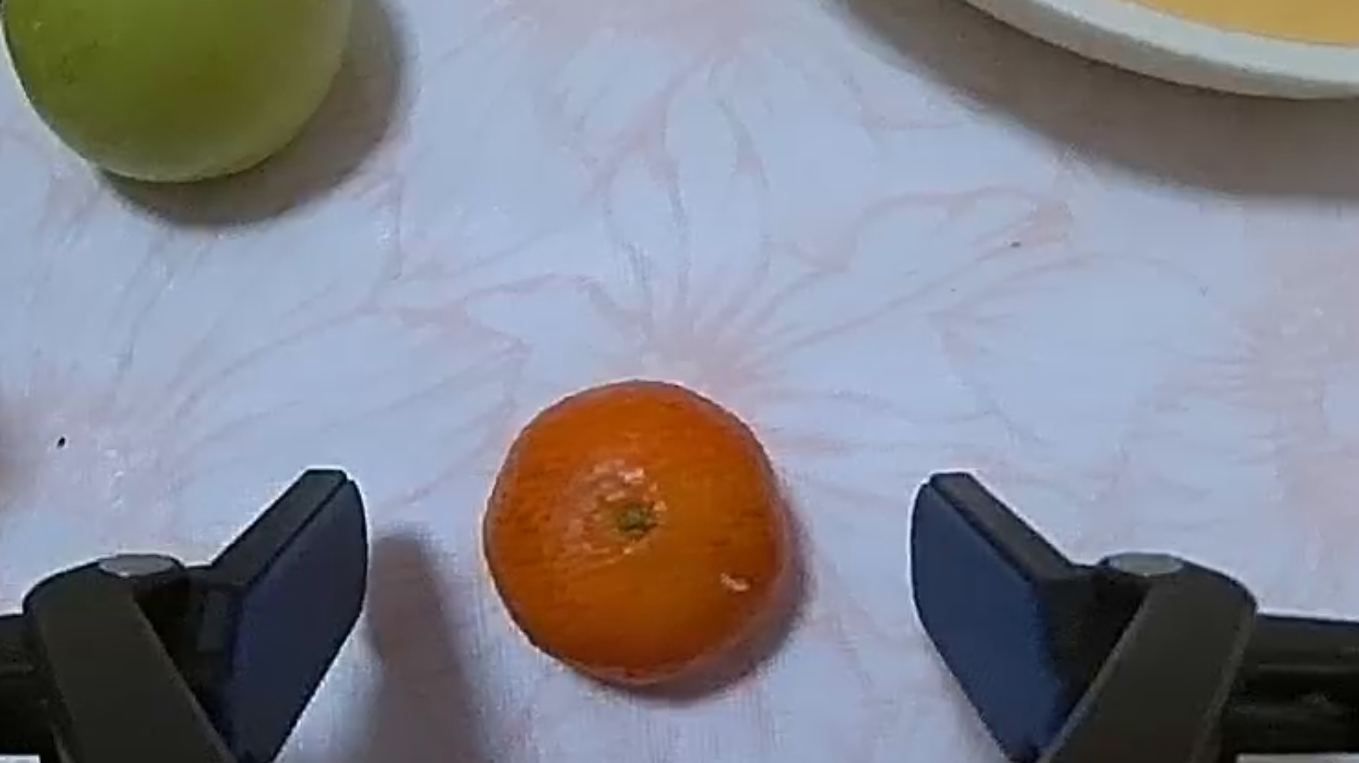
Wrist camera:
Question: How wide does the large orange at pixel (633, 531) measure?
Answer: 32 millimetres.

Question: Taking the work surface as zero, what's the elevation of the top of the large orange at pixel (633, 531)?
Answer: 42 millimetres.

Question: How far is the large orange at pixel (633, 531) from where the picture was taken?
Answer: 137 millimetres.

